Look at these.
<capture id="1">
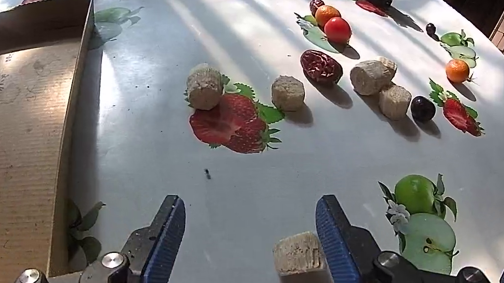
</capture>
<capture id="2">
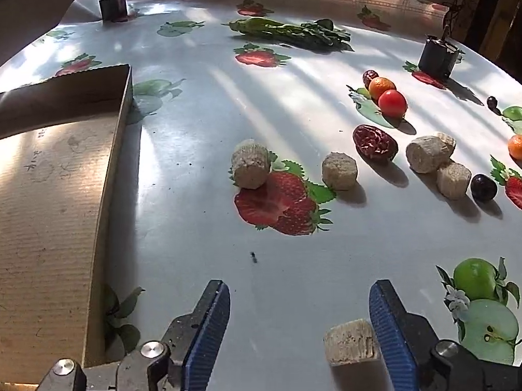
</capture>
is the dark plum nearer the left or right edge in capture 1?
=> Right.
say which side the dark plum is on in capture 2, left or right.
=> Right.
